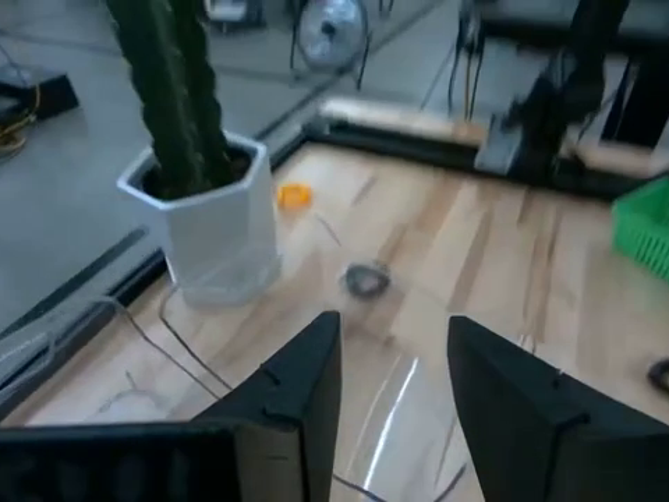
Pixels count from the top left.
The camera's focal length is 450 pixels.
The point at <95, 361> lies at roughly 44.5 centimetres from the camera.
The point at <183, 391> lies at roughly 41.5 centimetres from the camera.
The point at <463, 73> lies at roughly 108.5 centimetres from the camera.
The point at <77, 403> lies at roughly 41.1 centimetres from the camera.
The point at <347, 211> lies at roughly 61.6 centimetres from the camera.
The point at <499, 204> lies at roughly 61.0 centimetres from the camera.
